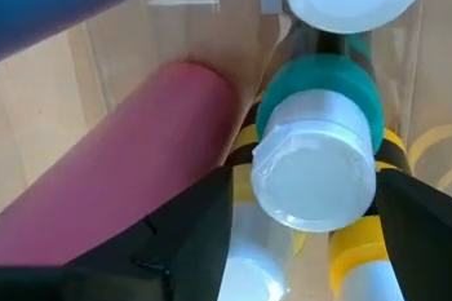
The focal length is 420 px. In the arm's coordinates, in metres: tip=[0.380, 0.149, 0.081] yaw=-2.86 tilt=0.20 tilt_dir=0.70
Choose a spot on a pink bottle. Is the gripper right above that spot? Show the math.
Pink bottle: at (107, 200)
Going straight down, the gripper lands at: (304, 185)
Error right in the image ~ -0.048 m
Error up in the image ~ -0.002 m
Image right, in the arm's axes = (cos(yaw), sin(yaw)) = (cos(-2.86), sin(-2.86)) = (-0.961, -0.278)
Image up, in the arm's axes = (-sin(yaw), cos(yaw)) = (0.278, -0.961)
Move = error right * image right + error up * image up = -0.048 * (-0.961, -0.278) + (-0.002) * (0.278, -0.961) = (0.046, 0.015) m
Goal = tip + move = (0.380, 0.149) + (0.046, 0.015) = (0.426, 0.164) m
Length of the move = sqrt(0.046**2 + 0.015**2) = 0.048 m
Lined up (within 0.02 m)? 0.048 >= 0.02, so no
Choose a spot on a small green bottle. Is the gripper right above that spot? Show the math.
Small green bottle: at (315, 96)
Going straight down, the gripper lands at: (304, 185)
Error right in the image ~ 0.003 m
Error up in the image ~ 0.027 m
Image right, in the arm's axes = (cos(yaw), sin(yaw)) = (cos(-2.86), sin(-2.86)) = (-0.961, -0.278)
Image up, in the arm's axes = (-sin(yaw), cos(yaw)) = (0.278, -0.961)
Move = error right * image right + error up * image up = 0.003 * (-0.961, -0.278) + 0.027 * (0.278, -0.961) = (0.005, -0.027) m
Goal = tip + move = (0.380, 0.149) + (0.005, -0.027) = (0.385, 0.122) m
Length of the move = sqrt(0.005**2 + (-0.027)**2) = 0.027 m
Lined up (within 0.02 m)? 0.027 >= 0.02, so no
